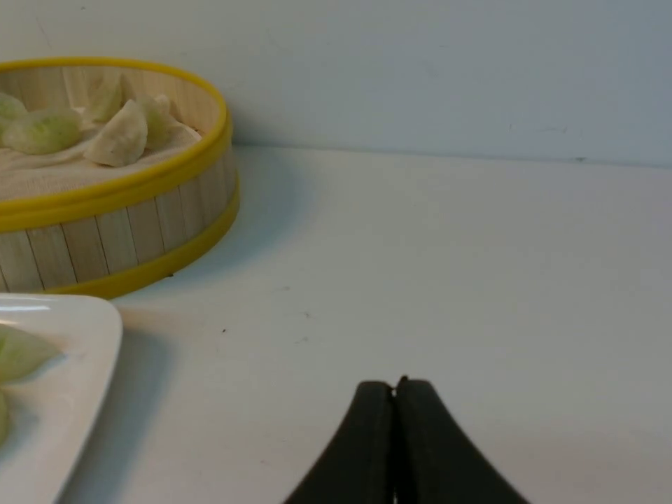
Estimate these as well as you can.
- The surface at (39, 423) and the surface at (421, 120): which is further from the camera?
- The surface at (421, 120).
- The surface at (11, 204) is how far from the camera?
- Around 359 millimetres.
- Which lies at a shorter distance from the camera: the surface at (311, 153) or the surface at (567, 446)?
- The surface at (567, 446).
- How far is the surface at (421, 120) to the surface at (311, 153)?
- Around 103 millimetres.
- Estimate depth: the surface at (267, 340).
- Around 375 millimetres.
- For this image, determine the depth of the surface at (505, 182).
- Around 536 millimetres.
- how far is the surface at (567, 446) from the surface at (39, 423) in real life
- Around 260 millimetres.
